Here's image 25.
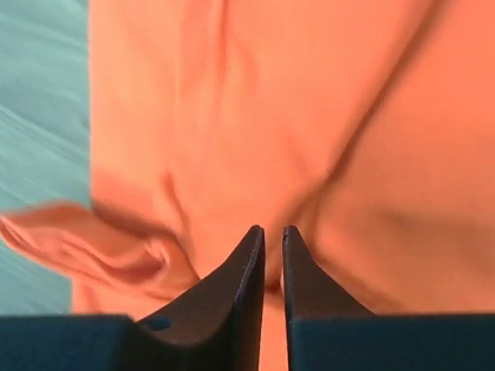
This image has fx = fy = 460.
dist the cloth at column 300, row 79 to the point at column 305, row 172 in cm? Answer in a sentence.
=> Between the cloth at column 300, row 79 and the point at column 305, row 172, the distance is 3.7 cm.
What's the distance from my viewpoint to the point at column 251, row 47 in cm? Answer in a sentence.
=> Seen from the camera, the point at column 251, row 47 lies at a depth of 18.6 cm.
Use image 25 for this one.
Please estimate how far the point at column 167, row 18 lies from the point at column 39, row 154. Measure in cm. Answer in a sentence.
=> Between the point at column 167, row 18 and the point at column 39, row 154, the distance is 13.5 cm.
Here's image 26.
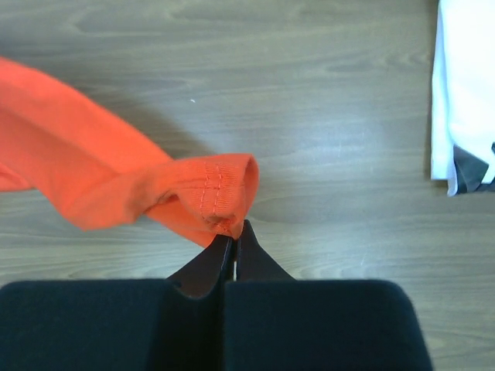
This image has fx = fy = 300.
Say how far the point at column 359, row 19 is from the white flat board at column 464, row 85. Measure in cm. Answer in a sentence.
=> Measured point to point, the point at column 359, row 19 and the white flat board at column 464, row 85 are 11.7 cm apart.
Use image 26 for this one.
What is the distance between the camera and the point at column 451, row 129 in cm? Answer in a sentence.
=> The estimated depth of the point at column 451, row 129 from the camera is 27.5 cm.
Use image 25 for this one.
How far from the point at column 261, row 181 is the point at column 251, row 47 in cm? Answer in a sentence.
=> The straight-line distance between the point at column 251, row 47 and the point at column 261, row 181 is 5.6 cm.
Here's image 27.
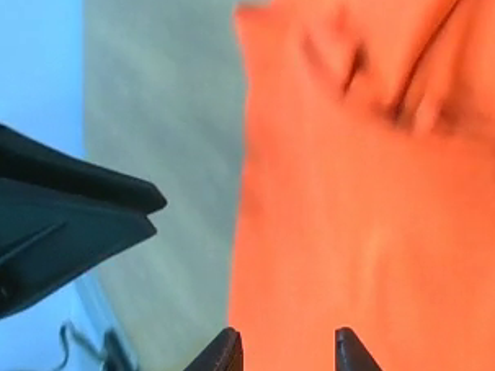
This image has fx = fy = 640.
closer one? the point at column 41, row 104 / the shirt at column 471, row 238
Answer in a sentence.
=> Of the shirt at column 471, row 238 and the point at column 41, row 104, the one nearer the lens is the shirt at column 471, row 238.
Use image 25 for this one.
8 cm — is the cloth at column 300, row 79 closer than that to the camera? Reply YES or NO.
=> NO.
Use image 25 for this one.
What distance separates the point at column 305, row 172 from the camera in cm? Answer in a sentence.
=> The picture puts the point at column 305, row 172 at a depth of 18.5 cm.
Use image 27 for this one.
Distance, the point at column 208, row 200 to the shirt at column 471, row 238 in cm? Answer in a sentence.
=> Measured point to point, the point at column 208, row 200 and the shirt at column 471, row 238 are 24.5 cm apart.
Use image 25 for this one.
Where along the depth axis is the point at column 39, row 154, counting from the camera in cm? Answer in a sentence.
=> The depth of the point at column 39, row 154 is 29.0 cm.
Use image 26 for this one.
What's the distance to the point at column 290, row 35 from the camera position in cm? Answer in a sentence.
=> In camera coordinates, the point at column 290, row 35 has a depth of 30.7 cm.
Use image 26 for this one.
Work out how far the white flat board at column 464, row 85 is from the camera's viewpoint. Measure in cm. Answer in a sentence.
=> The camera depth at the white flat board at column 464, row 85 is 27.2 cm.
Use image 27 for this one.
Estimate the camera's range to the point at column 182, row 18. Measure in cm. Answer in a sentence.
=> The point at column 182, row 18 appears at a camera distance of 44.3 cm.
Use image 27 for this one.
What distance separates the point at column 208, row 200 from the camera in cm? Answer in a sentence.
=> Seen from the camera, the point at column 208, row 200 lies at a depth of 42.3 cm.
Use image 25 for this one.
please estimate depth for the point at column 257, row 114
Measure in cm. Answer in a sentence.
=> The estimated depth of the point at column 257, row 114 from the camera is 19.2 cm.
